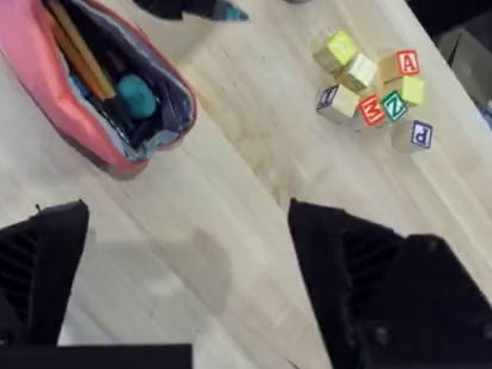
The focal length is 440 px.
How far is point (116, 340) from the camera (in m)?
0.425
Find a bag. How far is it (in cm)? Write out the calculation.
Position in the image: (11, 11)
Opposite edges: (35, 99), (120, 18)
Size in pixels = √((120 - 35)² + (99 - 18)²) = 117 px
True size ≈ 10.0 cm
Depth = focal length × true size / size in pixels = 440 × 10.0 / 117 = 37.6 cm
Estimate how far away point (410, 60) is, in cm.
52.1
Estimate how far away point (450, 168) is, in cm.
56.6
